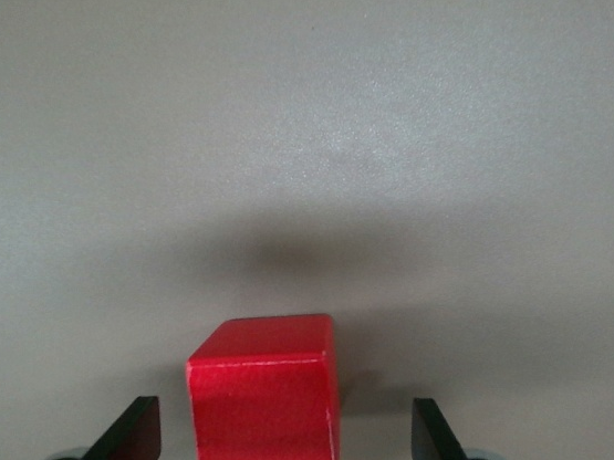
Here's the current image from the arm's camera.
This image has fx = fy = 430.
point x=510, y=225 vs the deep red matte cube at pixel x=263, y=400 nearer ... deep red matte cube at pixel x=263, y=400
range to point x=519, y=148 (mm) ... 177
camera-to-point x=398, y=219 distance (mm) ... 183
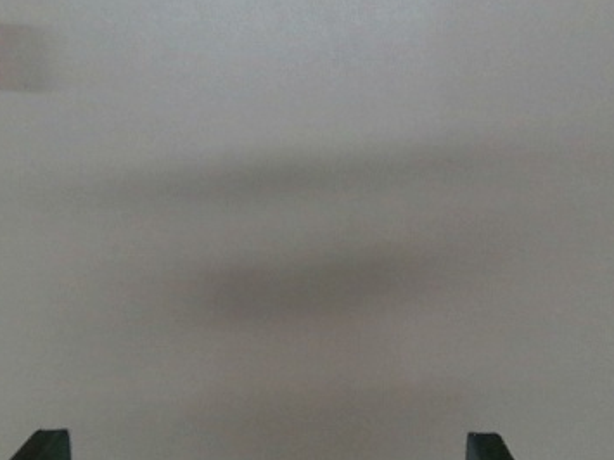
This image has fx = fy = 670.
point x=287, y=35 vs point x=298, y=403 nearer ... point x=287, y=35
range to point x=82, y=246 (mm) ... 542
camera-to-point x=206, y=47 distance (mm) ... 497
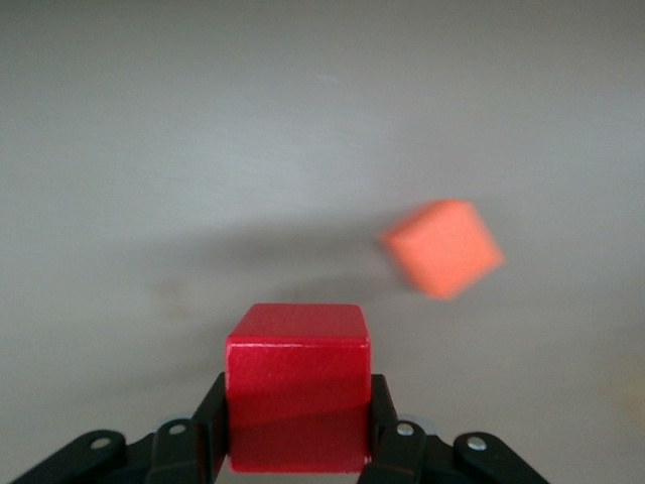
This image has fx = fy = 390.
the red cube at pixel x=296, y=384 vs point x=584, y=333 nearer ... red cube at pixel x=296, y=384
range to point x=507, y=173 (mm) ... 305
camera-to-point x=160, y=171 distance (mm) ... 276
